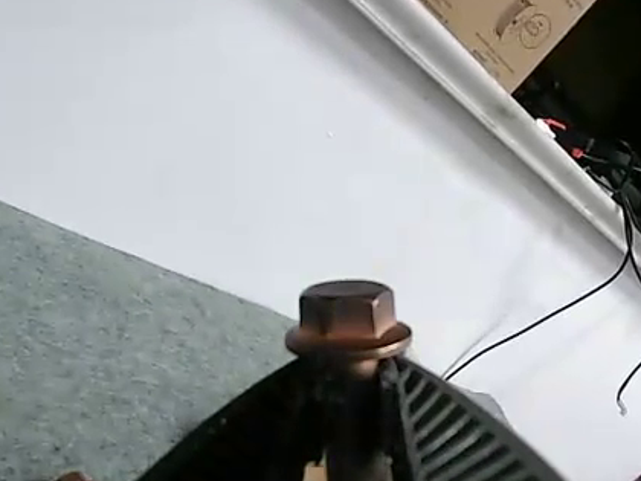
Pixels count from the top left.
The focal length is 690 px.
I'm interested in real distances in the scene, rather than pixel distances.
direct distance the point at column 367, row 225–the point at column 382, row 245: 31 mm.
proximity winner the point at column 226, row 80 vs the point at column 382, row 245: The point at column 226, row 80.
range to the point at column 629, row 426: 964 mm.
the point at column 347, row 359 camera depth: 115 mm.
